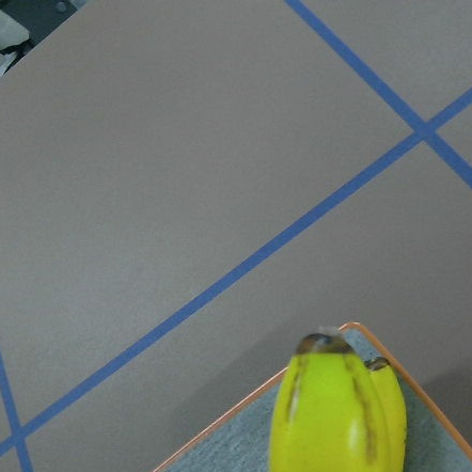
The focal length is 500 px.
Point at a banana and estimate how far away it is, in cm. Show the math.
Pixel: (328, 465)
Edge pixels: (272, 423), (384, 423)
Size in pixels = 384 − 272 = 112 px
Real size ≈ 3.7 cm
Distance from the camera = focal length × real size ÷ size in pixels = 500 × 3.7 ÷ 112 = 16.5 cm
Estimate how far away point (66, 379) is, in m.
0.393
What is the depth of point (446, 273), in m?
0.309
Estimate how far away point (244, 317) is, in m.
0.352
